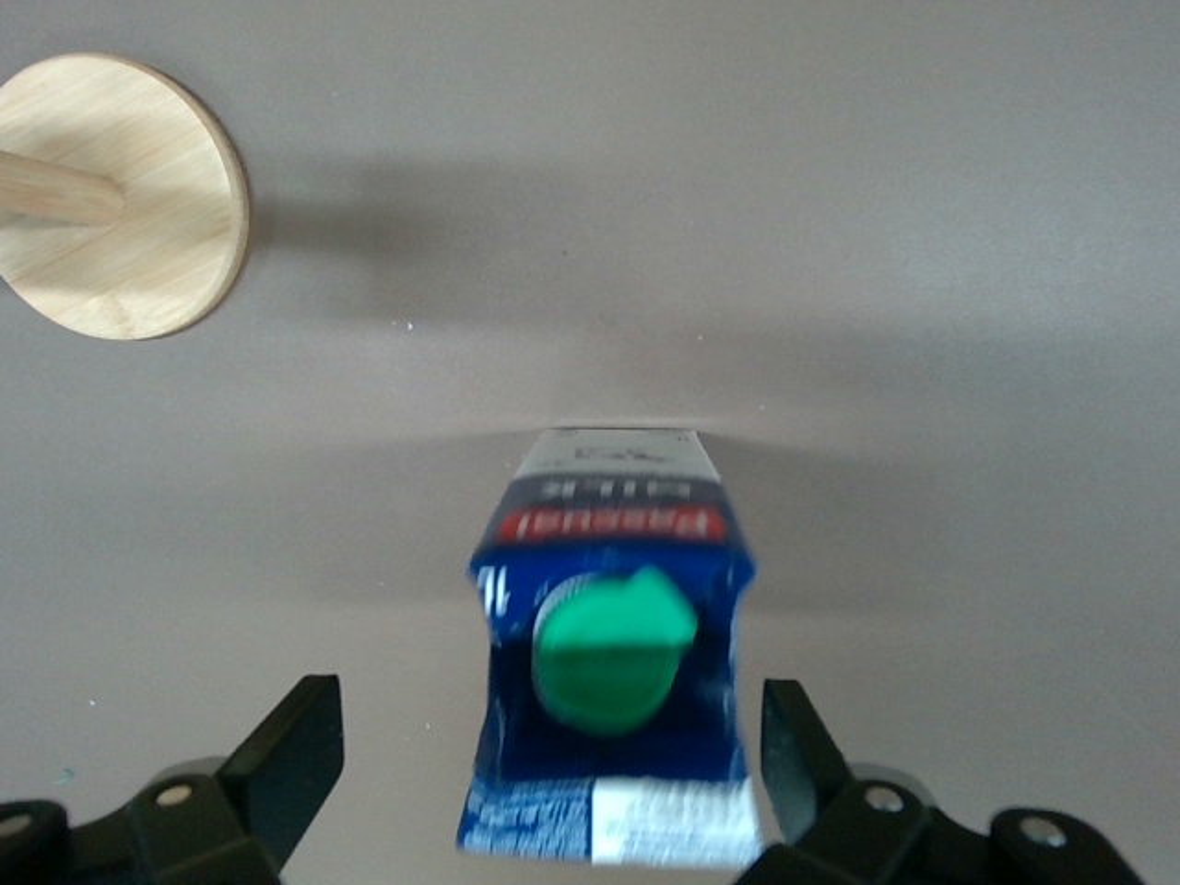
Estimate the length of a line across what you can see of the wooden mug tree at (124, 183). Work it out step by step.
Real size ≈ 12.1 cm
Endpoints: (124, 59), (124, 338)
Size in pixels = 338 − 59 = 279 px
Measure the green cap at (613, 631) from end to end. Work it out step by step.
Real size ≈ 3.8 cm
Endpoints: (571, 724), (643, 569)
Size in pixels = √((643 − 571)² + (724 − 569)²) = 171 px
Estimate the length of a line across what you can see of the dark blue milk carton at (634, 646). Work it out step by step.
Real size ≈ 5.6 cm
Endpoints: (491, 642), (732, 649)
Size in pixels = √((732 − 491)² + (649 − 642)²) = 241 px
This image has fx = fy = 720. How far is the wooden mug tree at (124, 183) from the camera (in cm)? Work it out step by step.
Depth = focal length × real size ÷ size in pixels = 720 × 12.1 ÷ 279 = 31.2 cm
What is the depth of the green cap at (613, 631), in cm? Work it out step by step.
Depth = focal length × real size ÷ size in pixels = 720 × 3.8 ÷ 171 = 16.0 cm
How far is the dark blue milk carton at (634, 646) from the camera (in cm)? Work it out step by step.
Depth = focal length × real size ÷ size in pixels = 720 × 5.6 ÷ 241 = 16.7 cm
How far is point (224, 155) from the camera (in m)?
0.318
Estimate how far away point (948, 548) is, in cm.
36.1
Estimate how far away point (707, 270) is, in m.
0.334
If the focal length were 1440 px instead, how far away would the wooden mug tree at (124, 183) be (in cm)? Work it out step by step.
Depth = focal length × real size ÷ size in pixels = 1440 × 12.1 ÷ 279 = 62.5 cm
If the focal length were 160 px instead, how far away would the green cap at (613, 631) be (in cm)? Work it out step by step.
Depth = focal length × real size ÷ size in pixels = 160 × 3.8 ÷ 171 = 3.6 cm
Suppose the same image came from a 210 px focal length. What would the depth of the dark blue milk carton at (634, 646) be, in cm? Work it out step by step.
Depth = focal length × real size ÷ size in pixels = 210 × 5.6 ÷ 241 = 4.9 cm
